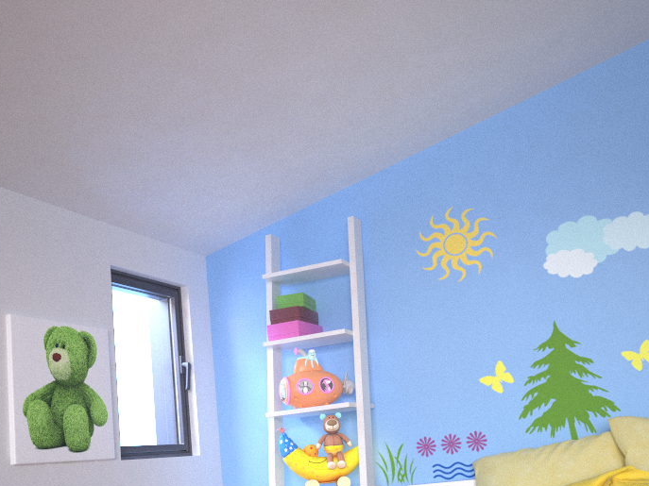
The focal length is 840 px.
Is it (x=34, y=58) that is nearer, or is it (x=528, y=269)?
(x=34, y=58)

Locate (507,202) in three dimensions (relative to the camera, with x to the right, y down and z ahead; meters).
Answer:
(0.68, -0.15, 3.12)

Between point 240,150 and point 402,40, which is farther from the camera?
point 240,150

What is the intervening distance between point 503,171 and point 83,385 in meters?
1.69

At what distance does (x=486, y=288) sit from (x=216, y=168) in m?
1.07

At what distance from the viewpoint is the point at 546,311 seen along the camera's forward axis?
298 cm

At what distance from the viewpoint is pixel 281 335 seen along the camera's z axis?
3.15 meters

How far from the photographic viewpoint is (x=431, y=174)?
3.27 meters

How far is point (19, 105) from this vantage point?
2254mm

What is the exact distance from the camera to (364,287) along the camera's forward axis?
323cm

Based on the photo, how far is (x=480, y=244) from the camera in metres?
3.13

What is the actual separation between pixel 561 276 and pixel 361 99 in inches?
37.7

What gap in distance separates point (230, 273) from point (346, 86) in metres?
1.17

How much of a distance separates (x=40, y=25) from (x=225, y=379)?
1831 mm

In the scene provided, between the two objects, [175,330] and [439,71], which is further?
[175,330]

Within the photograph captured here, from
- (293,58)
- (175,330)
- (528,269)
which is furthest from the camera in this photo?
(175,330)

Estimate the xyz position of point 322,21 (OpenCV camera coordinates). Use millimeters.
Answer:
(-4, -600, 2326)

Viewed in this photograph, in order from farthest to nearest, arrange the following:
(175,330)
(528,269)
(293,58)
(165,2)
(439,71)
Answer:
1. (175,330)
2. (528,269)
3. (439,71)
4. (293,58)
5. (165,2)

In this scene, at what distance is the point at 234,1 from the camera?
214 cm

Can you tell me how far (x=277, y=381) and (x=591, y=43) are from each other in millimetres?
1670

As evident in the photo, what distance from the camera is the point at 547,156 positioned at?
10.2 feet

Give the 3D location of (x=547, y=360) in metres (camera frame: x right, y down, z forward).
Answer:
(0.80, 0.42, 2.94)

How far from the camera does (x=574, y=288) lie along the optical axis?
2.96 m
